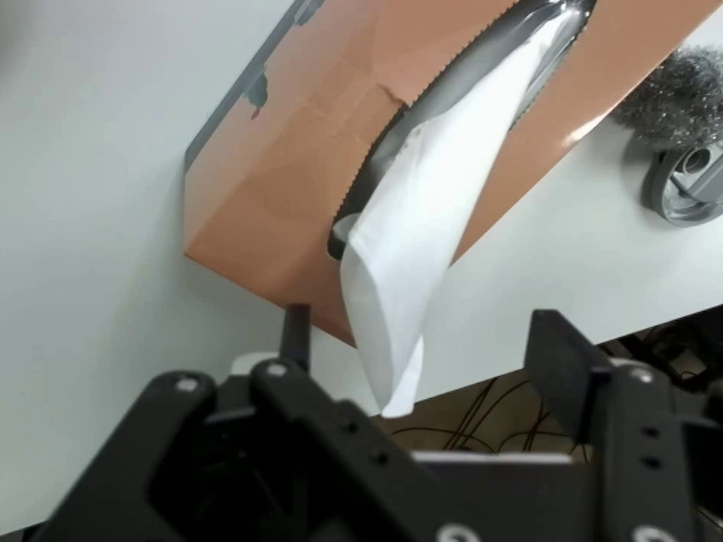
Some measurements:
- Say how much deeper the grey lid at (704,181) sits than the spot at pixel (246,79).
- 5.6 in
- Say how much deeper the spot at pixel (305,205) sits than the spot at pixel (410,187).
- 2.4 in
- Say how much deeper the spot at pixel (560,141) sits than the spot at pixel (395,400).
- 3.5 in
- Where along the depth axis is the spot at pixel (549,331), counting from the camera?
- 6.1 in
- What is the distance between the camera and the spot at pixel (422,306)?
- 6.8 in
